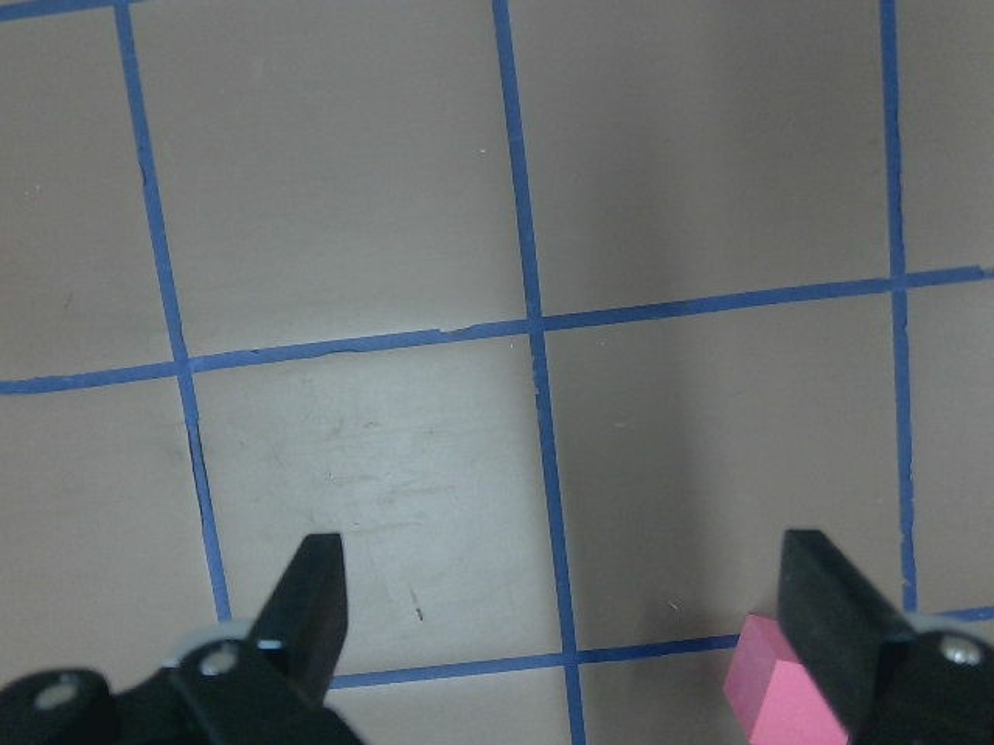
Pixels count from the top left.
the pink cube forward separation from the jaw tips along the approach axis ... 24.7 cm
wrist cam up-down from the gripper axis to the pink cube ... Down 22.2 cm
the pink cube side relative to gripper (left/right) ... Right
